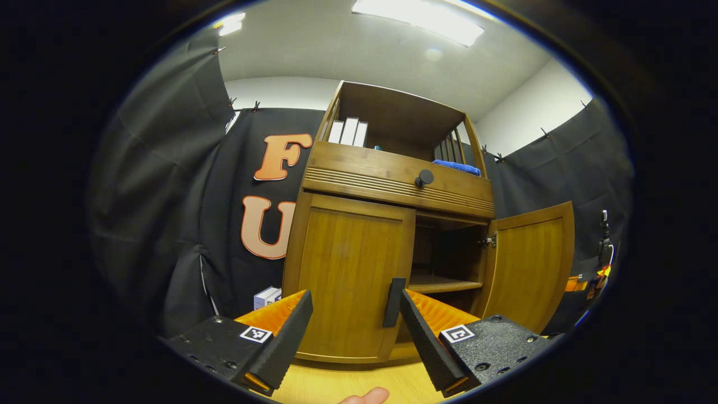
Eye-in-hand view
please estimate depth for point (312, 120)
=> Roughly 91.5 centimeters.
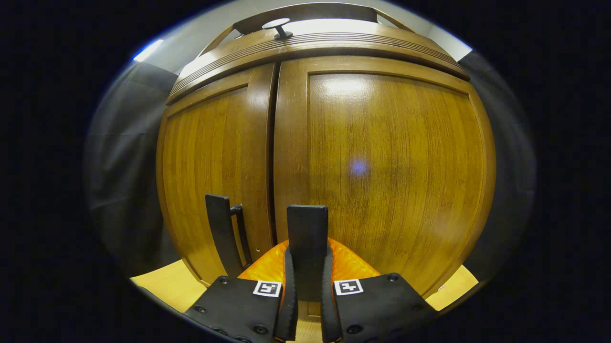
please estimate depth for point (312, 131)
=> Roughly 12.7 centimeters.
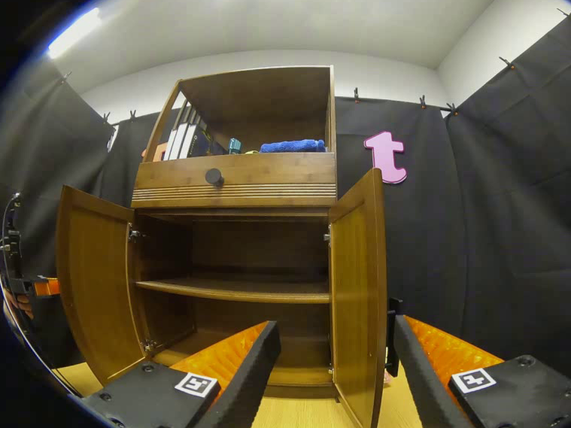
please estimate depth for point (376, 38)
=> Roughly 140.1 centimeters.
